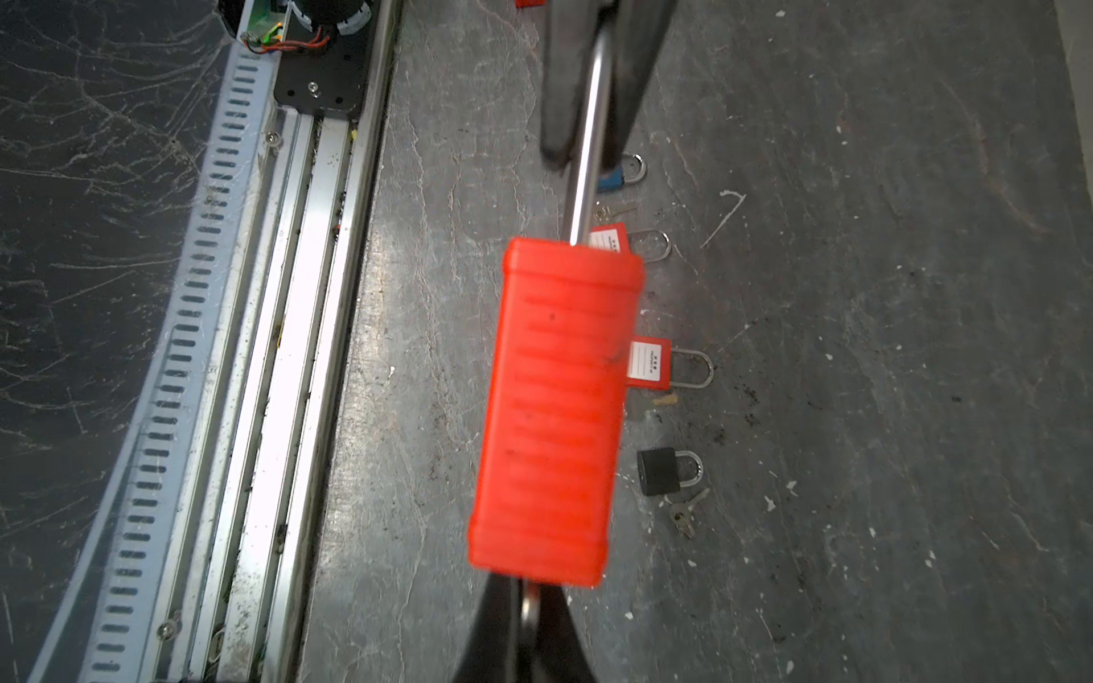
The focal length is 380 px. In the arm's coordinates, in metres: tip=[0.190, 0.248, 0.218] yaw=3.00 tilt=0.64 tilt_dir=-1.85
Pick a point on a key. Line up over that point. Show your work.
Key: at (530, 612)
Going straight down, the gripper lands at: (489, 456)
Gap right in the image: about 0.000 m
Gap up in the image: about 0.001 m
Image right, in the arm's axes = (cos(yaw), sin(yaw)) = (cos(3.00), sin(3.00)) = (-0.990, 0.141)
Image up, in the arm's axes = (-sin(yaw), cos(yaw)) = (-0.141, -0.990)
Move = gap right * image right + gap up * image up = 0.000 * (-0.990, 0.141) + 0.001 * (-0.141, -0.990) = (0.000, -0.001) m
New position = tip + move = (0.190, 0.248) + (0.000, -0.001) = (0.190, 0.247) m
Distance to move = sqrt(0.000^2 + (-0.001)^2) = 0.001 m
Lined up already (within 0.02 m)? 0.001 < 0.02, so yes
